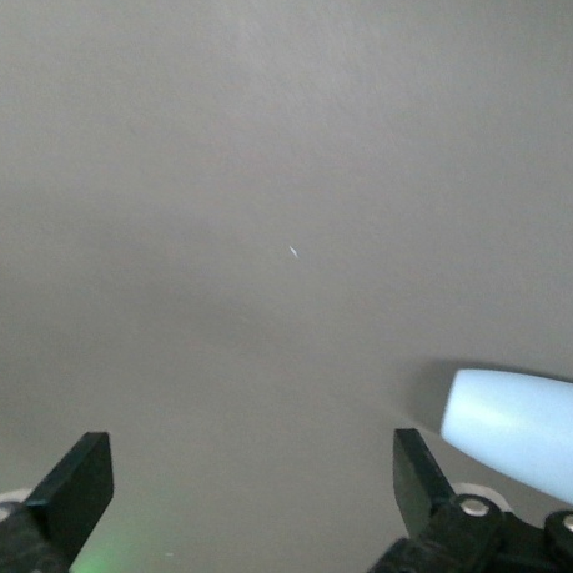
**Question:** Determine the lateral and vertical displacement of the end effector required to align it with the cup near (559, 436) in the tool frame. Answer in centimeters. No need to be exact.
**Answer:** Move 18cm to the right and 4cm down.

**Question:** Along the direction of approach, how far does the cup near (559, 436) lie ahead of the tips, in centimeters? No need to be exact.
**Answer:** About 12cm, forward only.

